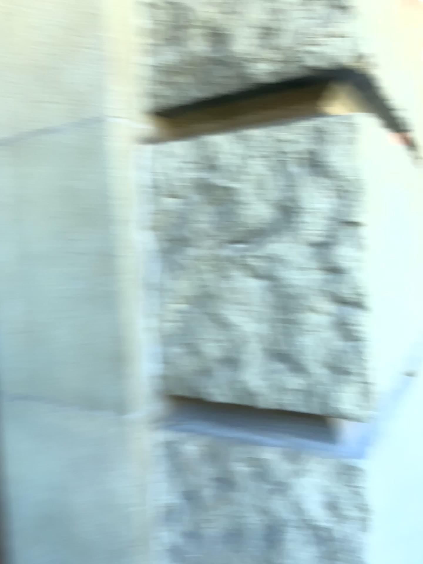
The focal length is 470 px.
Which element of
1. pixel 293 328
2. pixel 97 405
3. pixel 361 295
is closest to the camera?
pixel 361 295

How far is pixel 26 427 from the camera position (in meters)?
0.96

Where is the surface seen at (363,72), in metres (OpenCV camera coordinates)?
(0.24, -0.33, 0.76)

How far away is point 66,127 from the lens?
0.83 m

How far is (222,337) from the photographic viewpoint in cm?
79

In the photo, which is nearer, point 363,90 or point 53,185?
point 363,90

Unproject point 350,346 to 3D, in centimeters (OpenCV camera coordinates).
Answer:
(20, 10, 69)

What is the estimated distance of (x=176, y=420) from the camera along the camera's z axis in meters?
0.88

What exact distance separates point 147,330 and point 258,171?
0.34 meters

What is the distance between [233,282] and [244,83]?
31cm

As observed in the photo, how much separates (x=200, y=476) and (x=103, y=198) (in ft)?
1.68

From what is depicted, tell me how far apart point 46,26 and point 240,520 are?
36.2 inches

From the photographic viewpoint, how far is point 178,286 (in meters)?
0.81

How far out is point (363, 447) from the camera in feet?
2.46

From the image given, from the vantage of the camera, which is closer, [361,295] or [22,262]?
[361,295]

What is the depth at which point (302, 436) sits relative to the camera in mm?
782

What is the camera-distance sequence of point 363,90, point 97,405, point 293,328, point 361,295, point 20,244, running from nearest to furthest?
point 361,295, point 293,328, point 363,90, point 97,405, point 20,244

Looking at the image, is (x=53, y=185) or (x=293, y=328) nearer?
(x=293, y=328)

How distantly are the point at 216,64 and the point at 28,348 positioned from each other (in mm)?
626

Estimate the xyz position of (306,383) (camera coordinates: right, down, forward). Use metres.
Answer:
(0.14, 0.16, 0.72)

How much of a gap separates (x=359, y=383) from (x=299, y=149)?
352mm

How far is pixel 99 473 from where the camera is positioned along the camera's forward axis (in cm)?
87

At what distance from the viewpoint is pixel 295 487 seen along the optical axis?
75 centimetres
